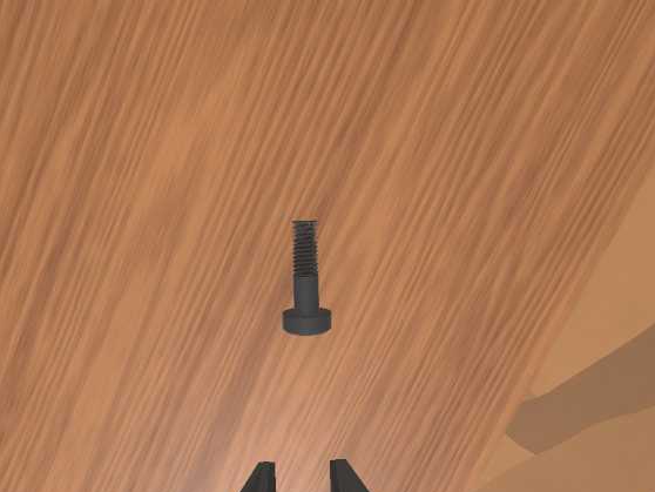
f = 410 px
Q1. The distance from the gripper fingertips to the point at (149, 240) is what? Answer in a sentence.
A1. From the end effector fingertips to the point at (149, 240) it is 8.3 centimetres.

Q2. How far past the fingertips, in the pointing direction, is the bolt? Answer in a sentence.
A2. The forward offset of the bolt from the gripper's fingertips along the gripper's pointing direction is 2.9 centimetres.

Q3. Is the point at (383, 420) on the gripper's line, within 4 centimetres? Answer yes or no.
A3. Yes.

